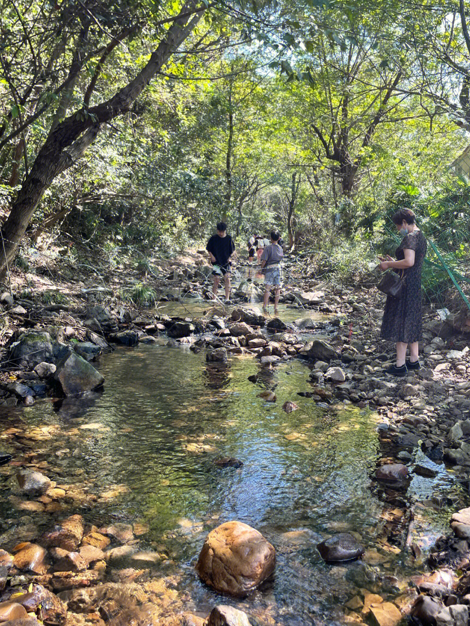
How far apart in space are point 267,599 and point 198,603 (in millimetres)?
366

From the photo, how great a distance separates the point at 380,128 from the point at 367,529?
1877 centimetres

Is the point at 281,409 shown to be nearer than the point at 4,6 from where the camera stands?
Yes

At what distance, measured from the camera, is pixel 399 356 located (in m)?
6.48

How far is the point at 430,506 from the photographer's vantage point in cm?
356

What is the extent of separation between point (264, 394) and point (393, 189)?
35.4 feet

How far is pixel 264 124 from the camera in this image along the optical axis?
21946 mm

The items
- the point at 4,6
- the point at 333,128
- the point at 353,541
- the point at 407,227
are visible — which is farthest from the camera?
the point at 333,128

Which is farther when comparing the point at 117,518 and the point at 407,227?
the point at 407,227

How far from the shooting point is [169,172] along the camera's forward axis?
45.3 ft

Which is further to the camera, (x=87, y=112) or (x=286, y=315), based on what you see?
(x=286, y=315)

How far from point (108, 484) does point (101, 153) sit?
26.2 ft

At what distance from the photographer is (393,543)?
314 centimetres

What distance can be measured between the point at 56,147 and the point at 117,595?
6674 mm

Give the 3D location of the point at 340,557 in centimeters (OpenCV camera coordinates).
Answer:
(63, 145, 297)

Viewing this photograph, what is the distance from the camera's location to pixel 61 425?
4.92 m

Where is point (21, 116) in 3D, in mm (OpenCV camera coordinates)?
(-3171, -2912, 7392)

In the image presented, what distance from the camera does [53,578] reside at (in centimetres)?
276

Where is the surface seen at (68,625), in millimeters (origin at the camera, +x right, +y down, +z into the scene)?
(-799, 1501, 2445)

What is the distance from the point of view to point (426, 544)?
311 cm

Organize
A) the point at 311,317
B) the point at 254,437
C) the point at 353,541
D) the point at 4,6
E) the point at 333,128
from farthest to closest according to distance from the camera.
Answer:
the point at 333,128 → the point at 311,317 → the point at 4,6 → the point at 254,437 → the point at 353,541

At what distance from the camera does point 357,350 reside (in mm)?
7971

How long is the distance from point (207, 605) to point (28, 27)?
8151mm
